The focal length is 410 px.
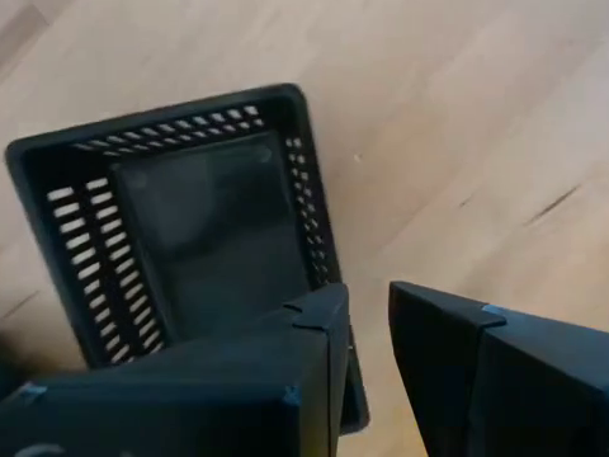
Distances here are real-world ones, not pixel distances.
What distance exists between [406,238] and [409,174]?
34 mm

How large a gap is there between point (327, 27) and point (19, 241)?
177 millimetres

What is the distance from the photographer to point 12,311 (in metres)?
0.209

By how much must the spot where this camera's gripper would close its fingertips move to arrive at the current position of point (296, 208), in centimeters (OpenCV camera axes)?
(-2.0, -3.0, 10.0)

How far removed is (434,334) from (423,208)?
151 mm

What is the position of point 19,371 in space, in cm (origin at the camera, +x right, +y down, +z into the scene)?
(-14.5, 7.3, 21.4)

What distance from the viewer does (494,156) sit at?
8.30 inches

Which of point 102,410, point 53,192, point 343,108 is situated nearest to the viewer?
point 102,410

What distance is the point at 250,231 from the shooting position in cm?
21.0

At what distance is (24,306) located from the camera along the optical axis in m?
0.209

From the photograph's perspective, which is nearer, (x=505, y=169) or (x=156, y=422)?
(x=156, y=422)

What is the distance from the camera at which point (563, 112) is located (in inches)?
8.17

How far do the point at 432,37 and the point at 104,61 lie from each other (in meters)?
0.150

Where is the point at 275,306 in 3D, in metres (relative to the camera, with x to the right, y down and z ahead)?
(-0.015, 0.042, 0.221)

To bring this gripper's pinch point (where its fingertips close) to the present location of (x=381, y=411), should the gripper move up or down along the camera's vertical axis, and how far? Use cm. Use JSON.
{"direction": "down", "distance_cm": 9.2}

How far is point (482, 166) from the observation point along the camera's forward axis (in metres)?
0.212

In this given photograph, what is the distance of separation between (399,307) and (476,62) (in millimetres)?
160

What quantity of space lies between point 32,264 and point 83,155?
0.073 meters

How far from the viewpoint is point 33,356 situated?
216mm

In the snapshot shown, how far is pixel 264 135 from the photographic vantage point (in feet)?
0.653

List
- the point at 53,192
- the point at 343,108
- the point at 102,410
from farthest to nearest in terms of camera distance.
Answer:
the point at 343,108 > the point at 53,192 > the point at 102,410

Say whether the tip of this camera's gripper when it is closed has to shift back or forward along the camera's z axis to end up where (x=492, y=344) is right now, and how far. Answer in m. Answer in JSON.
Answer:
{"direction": "back", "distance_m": 0.052}

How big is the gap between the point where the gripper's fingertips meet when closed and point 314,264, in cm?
10.5

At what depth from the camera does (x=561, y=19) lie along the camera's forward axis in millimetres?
196

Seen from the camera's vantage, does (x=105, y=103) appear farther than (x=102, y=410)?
Yes

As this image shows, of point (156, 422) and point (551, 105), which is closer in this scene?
point (156, 422)

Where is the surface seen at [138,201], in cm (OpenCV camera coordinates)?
(-8.0, -1.3, 20.3)
